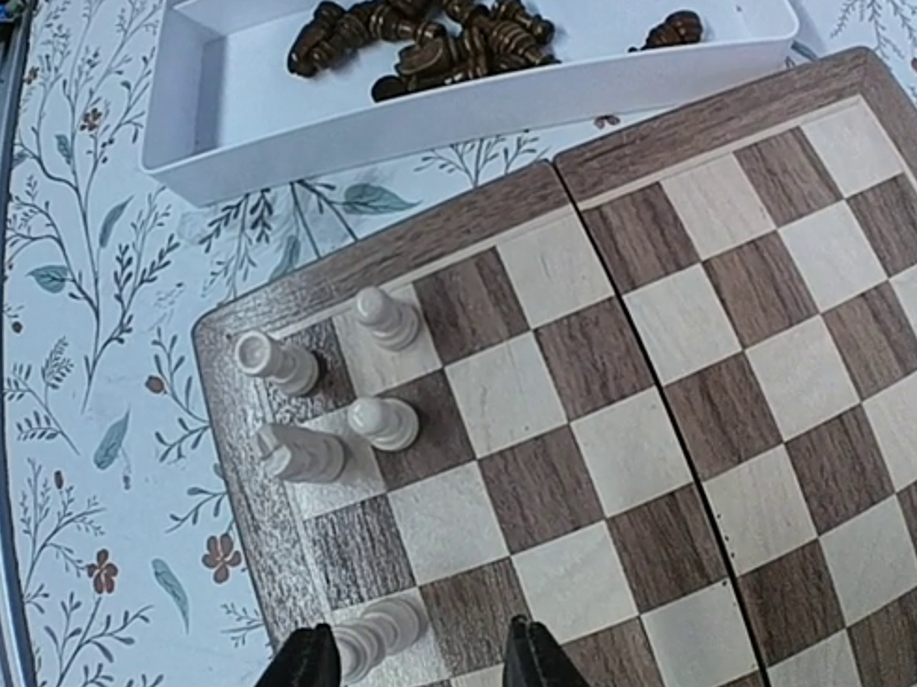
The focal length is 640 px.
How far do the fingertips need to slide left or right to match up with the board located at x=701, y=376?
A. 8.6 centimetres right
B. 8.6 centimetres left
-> A
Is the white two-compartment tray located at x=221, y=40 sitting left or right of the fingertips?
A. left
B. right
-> A
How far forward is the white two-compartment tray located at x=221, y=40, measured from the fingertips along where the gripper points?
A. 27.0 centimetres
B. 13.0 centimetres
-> A
